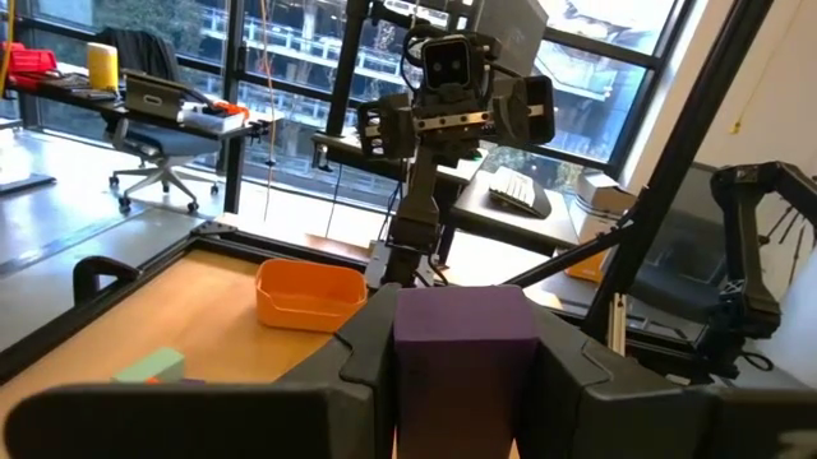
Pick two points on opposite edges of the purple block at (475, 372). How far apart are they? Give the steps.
Real size ≈ 2.4 cm
Opposite edges: (396, 372), (526, 372)
Size in the image = 526 - 396 = 130 px
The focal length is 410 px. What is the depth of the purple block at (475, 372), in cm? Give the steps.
Distance = focal length · real size / size in the image = 410 · 2.4 / 130 = 7.6 cm
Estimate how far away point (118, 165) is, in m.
3.114
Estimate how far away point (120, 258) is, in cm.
210.8
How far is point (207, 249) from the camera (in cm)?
72.2
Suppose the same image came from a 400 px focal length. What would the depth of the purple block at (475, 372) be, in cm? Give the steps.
Distance = focal length · real size / size in the image = 400 · 2.4 / 130 = 7.4 cm
